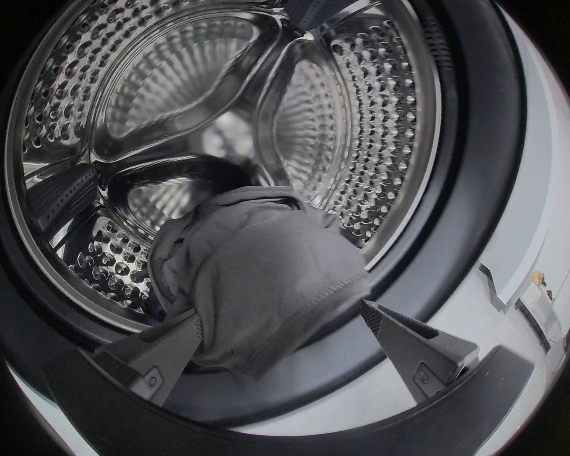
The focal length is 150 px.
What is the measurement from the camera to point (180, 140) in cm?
18.2

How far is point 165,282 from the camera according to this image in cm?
11.5

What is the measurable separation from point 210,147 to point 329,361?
0.959 ft

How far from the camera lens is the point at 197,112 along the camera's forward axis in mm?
166

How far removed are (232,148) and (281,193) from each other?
129 millimetres

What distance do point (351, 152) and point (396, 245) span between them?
9.60 inches

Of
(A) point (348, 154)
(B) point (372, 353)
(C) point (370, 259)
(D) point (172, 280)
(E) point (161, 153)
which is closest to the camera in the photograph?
(B) point (372, 353)

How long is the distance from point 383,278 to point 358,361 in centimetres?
7.6

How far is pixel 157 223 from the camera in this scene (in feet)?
0.792

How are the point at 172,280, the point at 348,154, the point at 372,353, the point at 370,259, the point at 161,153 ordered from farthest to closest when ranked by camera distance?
the point at 348,154
the point at 161,153
the point at 370,259
the point at 172,280
the point at 372,353

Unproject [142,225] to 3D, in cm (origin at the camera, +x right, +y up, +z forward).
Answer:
(-26.1, 0.5, 22.2)

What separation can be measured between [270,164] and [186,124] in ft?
0.477

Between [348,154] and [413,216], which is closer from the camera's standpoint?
[413,216]

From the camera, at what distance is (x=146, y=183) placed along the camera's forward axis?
0.201 metres

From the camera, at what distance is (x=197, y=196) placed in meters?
0.245

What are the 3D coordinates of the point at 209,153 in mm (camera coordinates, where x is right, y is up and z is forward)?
(-114, 114, 205)

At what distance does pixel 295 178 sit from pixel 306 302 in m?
0.266

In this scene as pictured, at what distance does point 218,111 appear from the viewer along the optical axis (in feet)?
0.569

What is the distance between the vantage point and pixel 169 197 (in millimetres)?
227

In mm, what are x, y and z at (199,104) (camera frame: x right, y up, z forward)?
(-118, 173, 161)

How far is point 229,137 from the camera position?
20.1cm

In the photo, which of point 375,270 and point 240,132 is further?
point 240,132

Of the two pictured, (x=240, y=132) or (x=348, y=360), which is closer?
(x=348, y=360)
